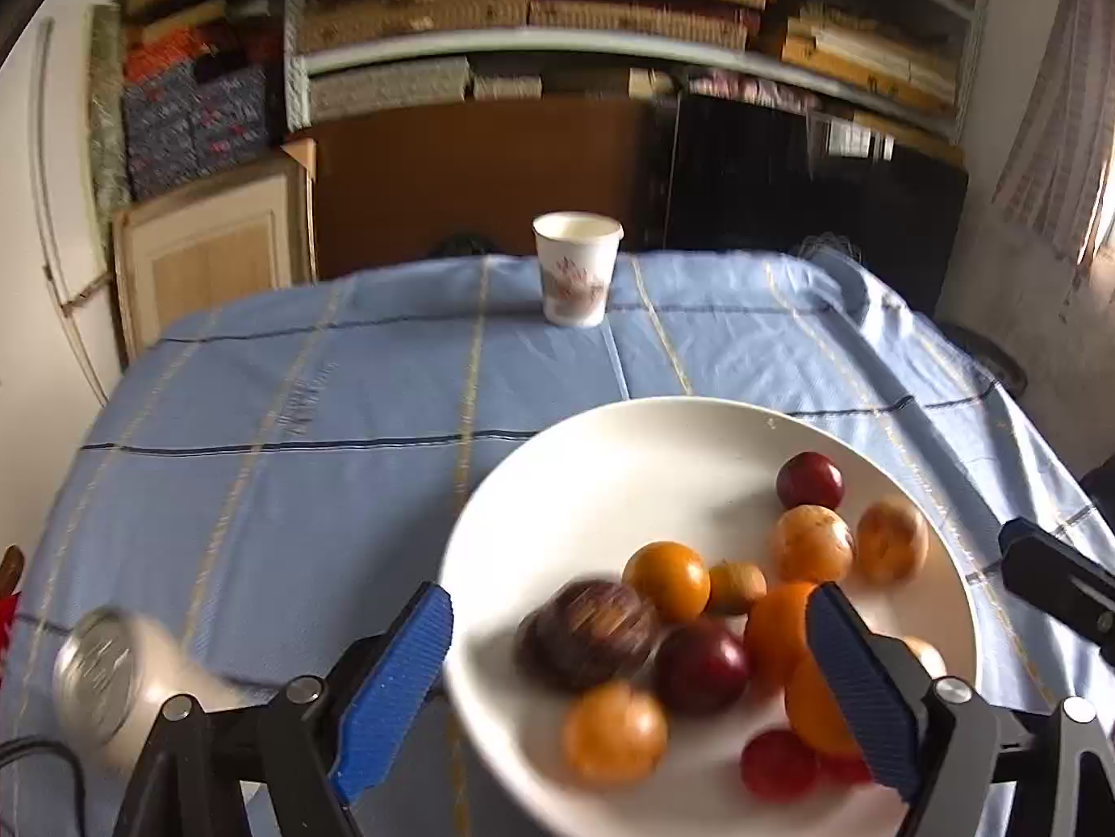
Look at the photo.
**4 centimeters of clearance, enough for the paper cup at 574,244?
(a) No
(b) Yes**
a

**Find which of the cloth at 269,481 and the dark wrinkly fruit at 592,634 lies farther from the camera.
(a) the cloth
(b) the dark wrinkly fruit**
a

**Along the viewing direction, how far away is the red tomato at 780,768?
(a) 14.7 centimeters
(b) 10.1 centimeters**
a

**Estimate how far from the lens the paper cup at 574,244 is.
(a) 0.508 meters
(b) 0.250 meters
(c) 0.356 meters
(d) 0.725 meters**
c

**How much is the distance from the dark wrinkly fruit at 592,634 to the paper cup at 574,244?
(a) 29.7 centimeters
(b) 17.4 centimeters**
a

